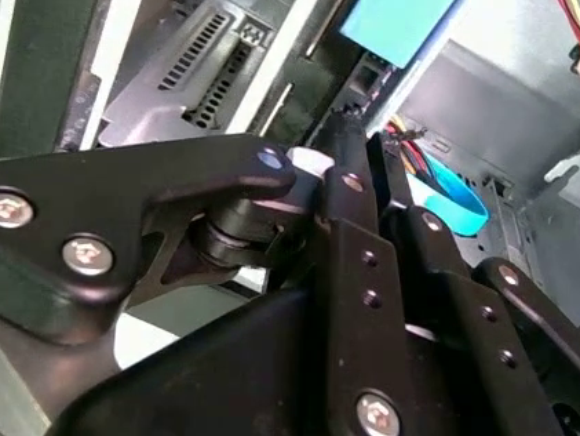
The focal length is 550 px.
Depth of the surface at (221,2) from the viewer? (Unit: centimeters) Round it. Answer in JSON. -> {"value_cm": 29}
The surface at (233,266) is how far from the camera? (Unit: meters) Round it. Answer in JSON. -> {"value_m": 0.11}
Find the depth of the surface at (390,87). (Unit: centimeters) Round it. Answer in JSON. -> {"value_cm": 16}
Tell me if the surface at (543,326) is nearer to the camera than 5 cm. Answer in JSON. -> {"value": false}
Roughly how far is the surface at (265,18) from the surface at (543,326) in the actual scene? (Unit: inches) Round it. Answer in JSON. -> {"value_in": 10}
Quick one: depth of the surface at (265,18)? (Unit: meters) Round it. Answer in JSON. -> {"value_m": 0.30}
